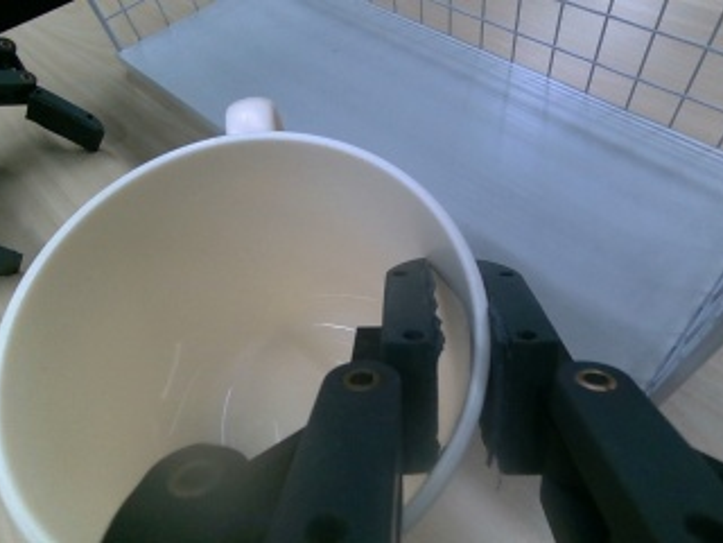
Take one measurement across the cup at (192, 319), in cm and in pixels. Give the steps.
Real span ≈ 9.2 cm
Endpoints: (1, 328), (484, 306)
Span in pixels = √((484 − 1)² + (328 − 306)²) = 484 px
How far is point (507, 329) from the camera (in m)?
0.08
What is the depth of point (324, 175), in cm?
13.6
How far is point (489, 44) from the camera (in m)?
0.33
